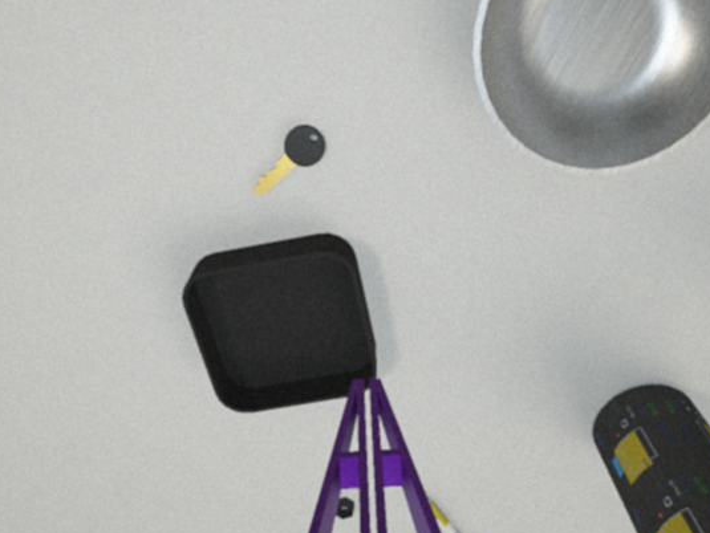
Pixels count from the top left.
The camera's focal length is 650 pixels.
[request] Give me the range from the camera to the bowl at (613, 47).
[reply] It's roughly 316mm from the lens.
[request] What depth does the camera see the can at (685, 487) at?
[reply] 333mm or so.
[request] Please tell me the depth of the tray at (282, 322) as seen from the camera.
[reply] 388mm or so.
